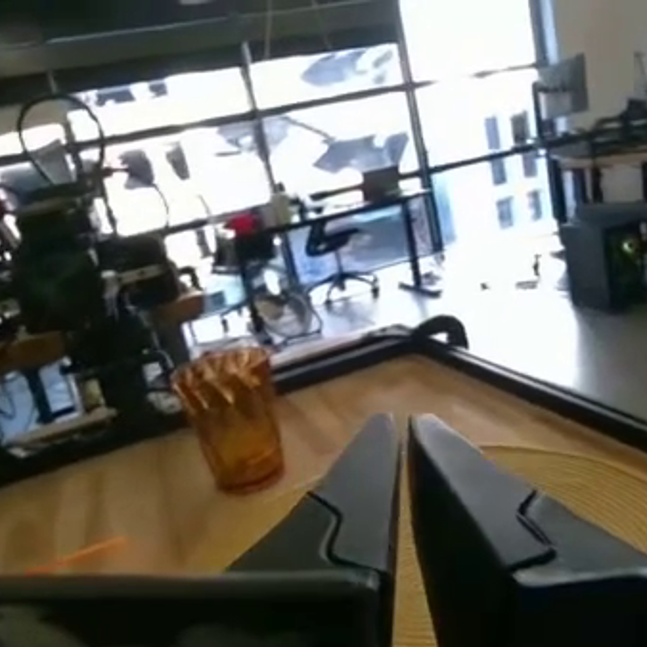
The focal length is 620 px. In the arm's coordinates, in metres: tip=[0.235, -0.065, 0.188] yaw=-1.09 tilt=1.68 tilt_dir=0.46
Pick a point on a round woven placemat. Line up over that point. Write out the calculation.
Round woven placemat: pixel (619, 498)
Going straight down, the gripper lands: below the image
Error right in the image ≈ 0.126 m
Error up in the image ≈ 0.289 m
Image right, in the arm's axes = (cos(yaw), sin(yaw)) = (cos(-1.09), sin(-1.09)) = (0.462, -0.887)
Image up, in the arm's axes = (-sin(yaw), cos(yaw)) = (0.887, 0.462)
Move = error right × image right + error up × image up = 0.126 × (0.462, -0.887) + 0.289 × (0.887, 0.462) = (0.315, 0.022) m
Goal = tip + move = (0.235, -0.065) + (0.315, 0.022) = (0.550, -0.043) m
Length of the move = √(0.315² + 0.022²) = 0.316 m
Lined up to begin with (within 0.02 m)? 0.316 ≥ 0.02, so no
